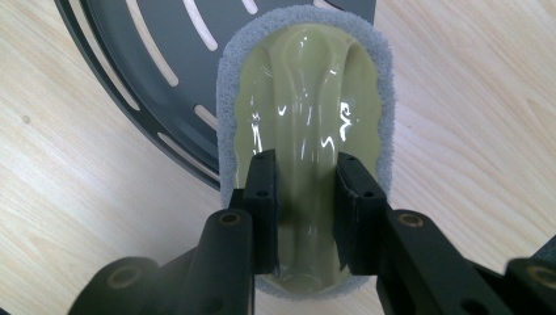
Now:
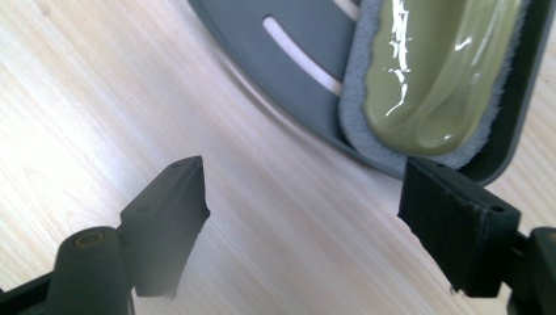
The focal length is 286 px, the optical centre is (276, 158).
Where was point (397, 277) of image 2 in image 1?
hidden
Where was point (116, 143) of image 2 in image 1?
[98, 210]
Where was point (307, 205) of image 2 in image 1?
hidden
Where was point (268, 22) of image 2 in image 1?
[198, 109]
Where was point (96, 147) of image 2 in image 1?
[84, 215]
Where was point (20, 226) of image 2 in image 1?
[35, 280]
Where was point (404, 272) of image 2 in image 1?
hidden
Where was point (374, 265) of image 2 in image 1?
hidden
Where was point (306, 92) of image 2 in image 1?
hidden
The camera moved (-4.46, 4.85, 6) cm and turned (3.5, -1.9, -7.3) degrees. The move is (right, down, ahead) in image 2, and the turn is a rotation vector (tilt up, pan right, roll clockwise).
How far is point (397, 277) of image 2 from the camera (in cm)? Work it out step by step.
Match in image 1: hidden, so can't triangulate
Depth: about 18.5 cm
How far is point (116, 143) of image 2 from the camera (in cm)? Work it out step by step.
Match in image 1: (98, 210)
Lens distortion: small
Corrected for the turn = (98, 210) rotated by (-3.5, 1.9, 7.3) degrees = (103, 205)
Shift in y = 205 - 143 = 62 px
Pixels from centre = 205 - 158 = 47 px
Depth = (focal length * move down - pixels from centre * move ahead) / shift = (286 * 4.85 - 47 * 6) / 62 = (1387.1 - 282) / 62 = 1105.1 / 62 = 17.8 cm
